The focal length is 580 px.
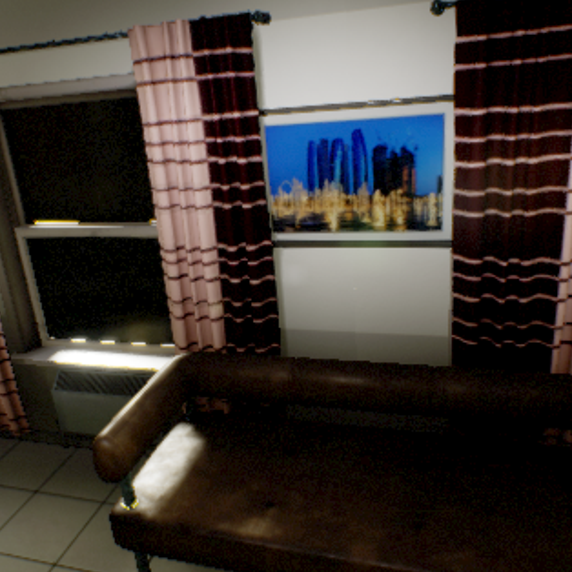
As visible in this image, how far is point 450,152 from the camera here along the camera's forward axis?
9.14 ft

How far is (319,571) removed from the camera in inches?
93.0

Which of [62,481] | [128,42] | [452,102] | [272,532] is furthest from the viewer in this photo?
[62,481]

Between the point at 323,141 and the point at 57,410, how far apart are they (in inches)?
99.5

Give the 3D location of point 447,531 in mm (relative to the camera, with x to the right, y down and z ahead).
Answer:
(659, 1014, 2443)

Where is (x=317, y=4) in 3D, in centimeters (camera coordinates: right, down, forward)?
(14, -129, 271)

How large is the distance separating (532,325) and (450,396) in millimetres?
519

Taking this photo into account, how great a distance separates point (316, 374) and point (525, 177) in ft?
4.36

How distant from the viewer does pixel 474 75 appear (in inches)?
98.8

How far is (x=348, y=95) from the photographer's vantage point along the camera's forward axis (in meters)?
2.82

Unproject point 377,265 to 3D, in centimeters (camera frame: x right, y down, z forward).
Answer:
(47, -11, 307)

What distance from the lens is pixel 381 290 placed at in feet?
10.2

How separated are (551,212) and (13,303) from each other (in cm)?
321

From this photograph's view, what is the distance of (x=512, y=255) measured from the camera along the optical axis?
2747 millimetres

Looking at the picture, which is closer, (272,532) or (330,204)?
(272,532)

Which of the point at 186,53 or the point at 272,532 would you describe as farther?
the point at 186,53

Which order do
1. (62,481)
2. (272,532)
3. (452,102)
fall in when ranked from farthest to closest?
(62,481)
(452,102)
(272,532)

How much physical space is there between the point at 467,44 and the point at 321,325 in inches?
61.2

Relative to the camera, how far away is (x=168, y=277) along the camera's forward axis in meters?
3.20

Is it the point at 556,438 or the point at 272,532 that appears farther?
the point at 556,438

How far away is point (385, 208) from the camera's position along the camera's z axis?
2953 mm

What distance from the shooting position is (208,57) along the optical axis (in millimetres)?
2726

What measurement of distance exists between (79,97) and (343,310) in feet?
6.43
